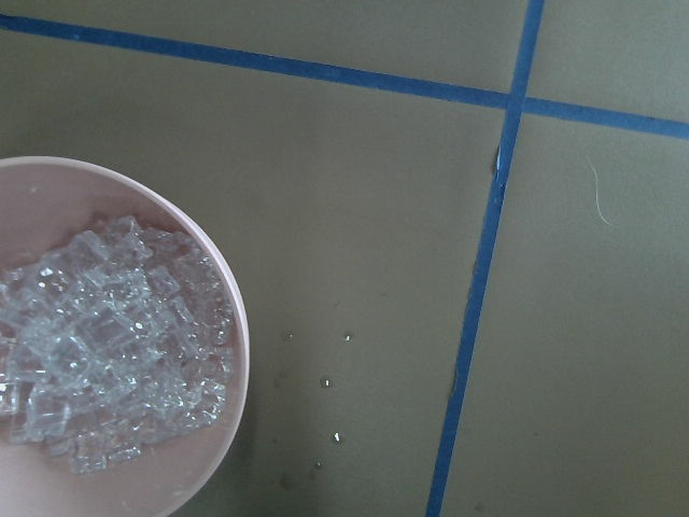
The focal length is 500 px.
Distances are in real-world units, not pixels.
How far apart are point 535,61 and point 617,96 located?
58mm

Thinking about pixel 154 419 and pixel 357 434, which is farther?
pixel 357 434

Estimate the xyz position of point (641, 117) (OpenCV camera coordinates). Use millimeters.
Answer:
(193, -91, 325)

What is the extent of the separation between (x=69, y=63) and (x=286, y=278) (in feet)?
0.66

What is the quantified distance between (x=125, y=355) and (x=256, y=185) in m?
0.13

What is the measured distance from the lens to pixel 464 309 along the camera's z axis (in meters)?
0.34

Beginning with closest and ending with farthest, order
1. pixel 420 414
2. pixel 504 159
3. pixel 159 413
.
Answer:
pixel 159 413 → pixel 504 159 → pixel 420 414

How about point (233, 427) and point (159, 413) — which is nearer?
point (233, 427)

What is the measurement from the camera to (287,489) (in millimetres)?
361

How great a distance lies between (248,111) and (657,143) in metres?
0.27

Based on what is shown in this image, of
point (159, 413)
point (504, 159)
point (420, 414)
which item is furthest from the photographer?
point (420, 414)

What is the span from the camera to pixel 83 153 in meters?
0.33

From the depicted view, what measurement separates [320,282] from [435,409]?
122mm

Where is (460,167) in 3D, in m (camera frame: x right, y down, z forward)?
(0.076, -0.059, 0.331)

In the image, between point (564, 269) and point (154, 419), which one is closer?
point (154, 419)

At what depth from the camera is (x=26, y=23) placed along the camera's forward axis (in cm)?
32.3

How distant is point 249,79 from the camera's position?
0.33m

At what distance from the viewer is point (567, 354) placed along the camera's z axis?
34.6cm

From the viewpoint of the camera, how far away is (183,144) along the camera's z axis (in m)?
0.33

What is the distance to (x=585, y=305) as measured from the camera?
342mm

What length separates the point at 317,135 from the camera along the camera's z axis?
329 mm

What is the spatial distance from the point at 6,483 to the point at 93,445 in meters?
0.05

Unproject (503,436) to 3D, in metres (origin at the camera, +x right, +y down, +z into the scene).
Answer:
(0.112, 0.128, 0.354)
